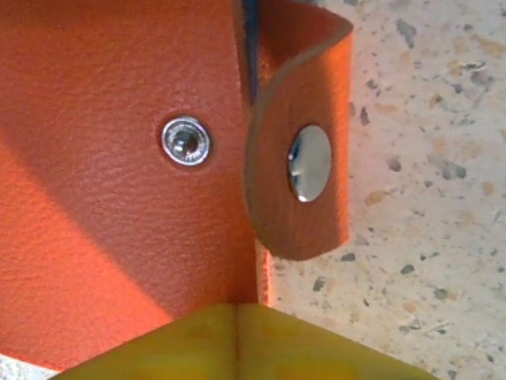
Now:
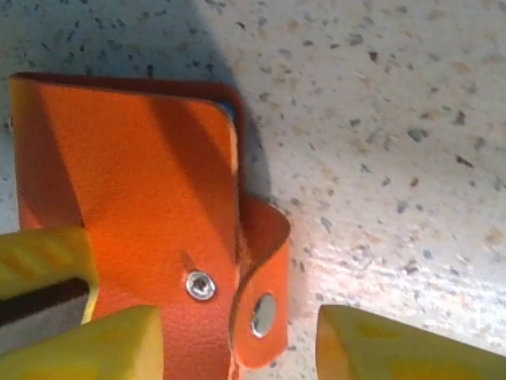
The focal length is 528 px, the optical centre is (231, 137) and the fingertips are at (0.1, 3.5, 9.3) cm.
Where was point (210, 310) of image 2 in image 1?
[205, 180]
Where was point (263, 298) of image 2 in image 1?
[307, 133]
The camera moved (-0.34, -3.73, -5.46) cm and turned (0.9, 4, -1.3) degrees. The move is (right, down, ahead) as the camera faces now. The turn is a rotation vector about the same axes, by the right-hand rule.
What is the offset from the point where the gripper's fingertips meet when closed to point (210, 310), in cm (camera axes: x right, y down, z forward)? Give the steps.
In image 1: (205, 180)
Lens distortion: small
With the camera's turn undone = (205, 180) rotated by (-0.9, -4, 1.3) degrees = (167, 188)
Disparity in y = 188 − 310 = -122 px
Pixels from centre = 188 − 137 = 51 px
Depth = (focal length × move down − pixels from centre × move ahead) / disparity = (528 × (-3.73) − 51 × (-5.46)) / (-122) = (-1969.44 − (-278.46)) / (-122) = -1690.98 / (-122) = 13.9 cm
Right of the camera = (x − centre x) × depth / focal length = (210 − 231) × 13.9 / 528 = -0.6 cm
Down from the camera = (y − centre y) × depth / focal length = (310 − 137) × 13.9 / 528 = 4.6 cm
Offset = (right, down, depth) − fingertips = (-0.6, 4.6, 13.9) − (0.1, 3.5, 9.3) = (-0.7, 1.1, 4.6) cm
If I closed now, would that point be between the fingertips? no
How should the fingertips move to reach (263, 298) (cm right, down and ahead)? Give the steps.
In image 1: (307, 133)
Lens distortion: small
With the camera's turn undone = (307, 133) rotated by (-0.9, -4, 1.3) degrees = (270, 143)
Disparity in y = 143 − 298 = -155 px
Pixels from centre = 143 − 137 = 6 px
Depth = (focal length × move down − pixels from centre × move ahead) / disparity = (528 × (-3.73) − 6 × (-5.46)) / (-155) = (-1969.44 − (-32.76)) / (-155) = -1936.68 / (-155) = 12.5 cm
Right of the camera = (x − centre x) × depth / focal length = (263 − 231) × 12.5 / 528 = 0.8 cm
Down from the camera = (y − centre y) × depth / focal length = (298 − 137) × 12.5 / 528 = 3.8 cm
Offset = (right, down, depth) − fingertips = (0.8, 3.8, 12.5) − (0.1, 3.5, 9.3) = (0.7, 0.3, 3.2) cm
If I closed now, would that point be between the fingertips? no
